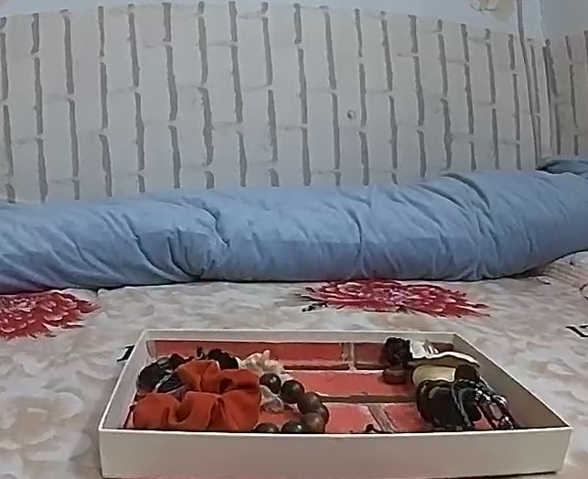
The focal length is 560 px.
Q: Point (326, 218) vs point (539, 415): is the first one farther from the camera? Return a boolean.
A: True
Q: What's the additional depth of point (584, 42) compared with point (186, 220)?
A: Close to 41.8 centimeters.
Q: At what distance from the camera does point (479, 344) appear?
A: Depth: 60.9 centimeters.
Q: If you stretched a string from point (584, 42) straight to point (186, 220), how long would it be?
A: They're about 123.5 centimeters apart.
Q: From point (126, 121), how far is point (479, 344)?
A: About 101.0 centimeters apart.
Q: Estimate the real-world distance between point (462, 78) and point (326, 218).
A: The distance is about 76.6 centimeters.
